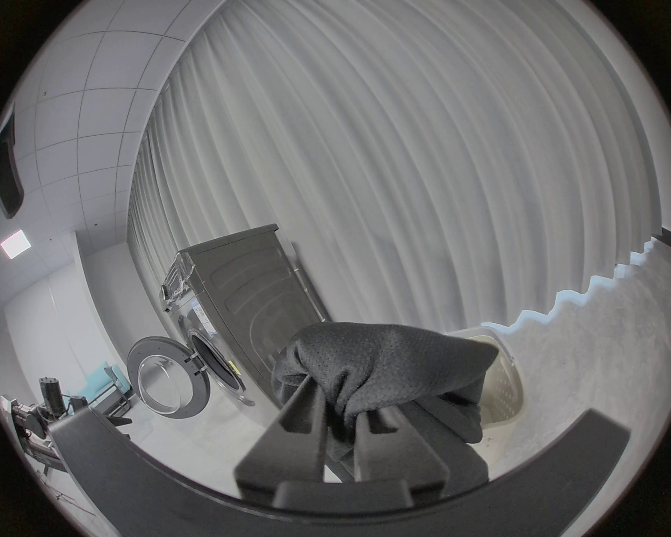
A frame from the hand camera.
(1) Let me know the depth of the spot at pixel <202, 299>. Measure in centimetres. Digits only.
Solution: 40
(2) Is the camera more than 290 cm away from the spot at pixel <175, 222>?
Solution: nope
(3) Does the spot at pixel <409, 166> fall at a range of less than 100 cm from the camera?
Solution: yep
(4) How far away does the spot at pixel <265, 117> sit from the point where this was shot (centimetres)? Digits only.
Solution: 69
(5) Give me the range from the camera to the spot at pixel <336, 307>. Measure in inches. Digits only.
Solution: 36
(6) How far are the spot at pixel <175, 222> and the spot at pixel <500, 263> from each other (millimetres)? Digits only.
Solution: 2189
